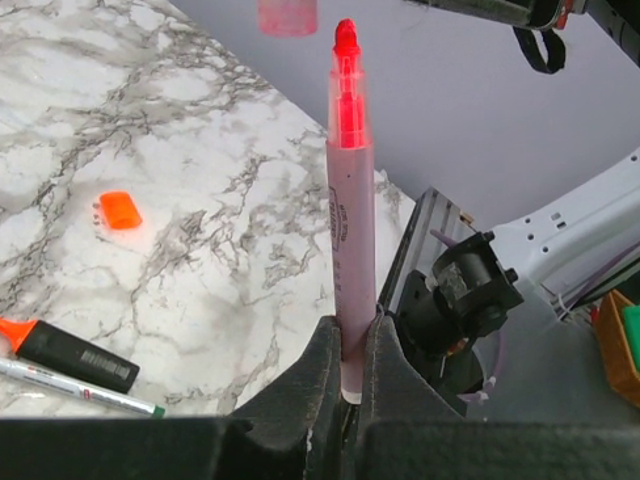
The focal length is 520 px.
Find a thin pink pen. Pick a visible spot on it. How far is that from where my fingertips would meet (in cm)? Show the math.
Where the fingertips would meet: at (359, 328), depth ~ 14.9 cm
Thin pink pen: at (348, 138), depth ~ 11.5 cm
Ahead = object depth - fingertip depth = 11.5 - 14.9 = -3.4 cm
Right of the fingertips ~ -0.1 cm
Down from the fingertips ~ -4.7 cm
Distance = sqrt(ahead**2 + right**2 + down**2) = sqrt((-3.4)**2 + (-0.1)**2 + (-4.7)**2) = 5.8 cm
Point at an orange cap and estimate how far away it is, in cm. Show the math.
Pixel: (118, 207)
Edge pixels: (109, 191), (128, 229)
Size in pixels = sqrt((128 - 109)**2 + (229 - 191)**2) = 42 px
Actual size ~ 3.8 cm
Distance = focal length * actual size / size in pixels = 520 * 3.8 / 42 = 47.0 cm
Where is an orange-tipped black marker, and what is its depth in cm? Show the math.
Pixel: (42, 342)
Edge pixels: (51, 369), (66, 333)
Size in pixels = sqrt((66 - 51)**2 + (369 - 333)**2) = 39 px
Actual size ~ 2.5 cm
Distance = focal length * actual size / size in pixels = 520 * 2.5 / 39 = 33.3 cm
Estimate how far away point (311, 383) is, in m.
0.095
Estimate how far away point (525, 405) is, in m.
0.645
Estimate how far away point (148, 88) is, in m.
0.574
